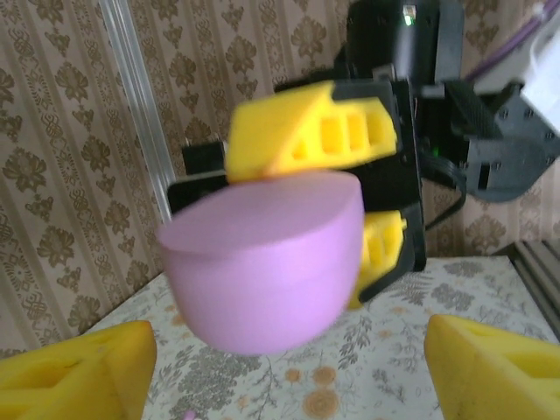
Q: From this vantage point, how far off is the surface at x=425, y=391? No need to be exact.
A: 14 inches.
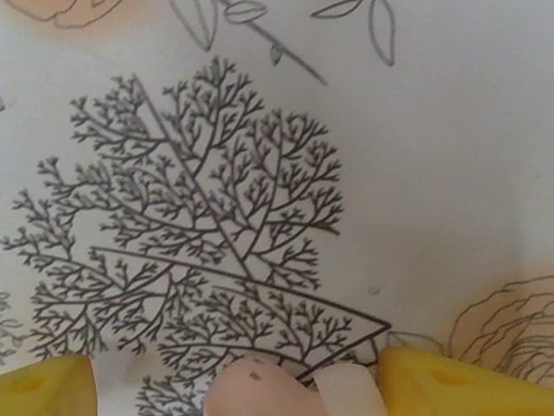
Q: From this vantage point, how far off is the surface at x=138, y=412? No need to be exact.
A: 4 inches.
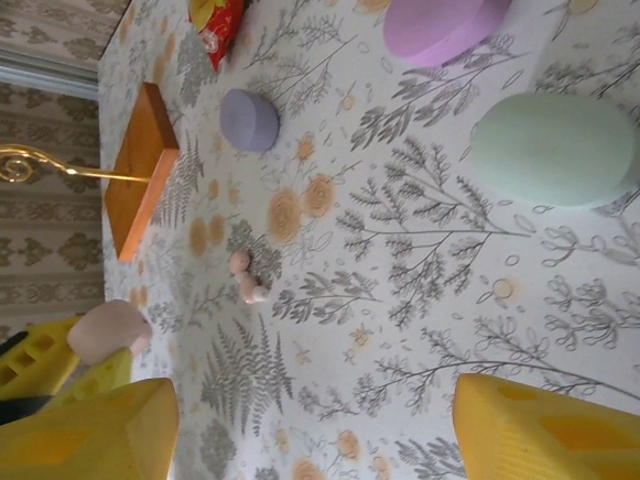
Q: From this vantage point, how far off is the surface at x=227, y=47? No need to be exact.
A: 15 inches.
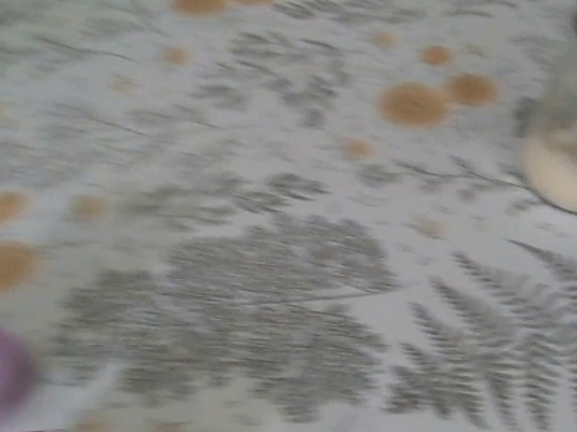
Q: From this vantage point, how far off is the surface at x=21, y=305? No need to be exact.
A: 10 inches.
